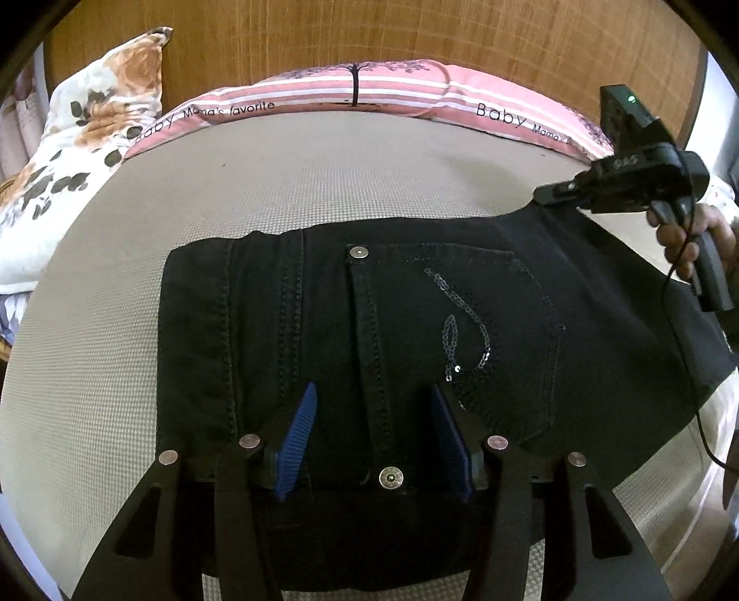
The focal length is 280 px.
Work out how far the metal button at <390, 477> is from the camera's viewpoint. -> 93mm
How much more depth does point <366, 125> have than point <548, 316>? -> 179mm
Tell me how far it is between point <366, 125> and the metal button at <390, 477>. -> 388mm
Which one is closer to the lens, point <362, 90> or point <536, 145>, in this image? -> point <362, 90>
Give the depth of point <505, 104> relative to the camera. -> 330mm
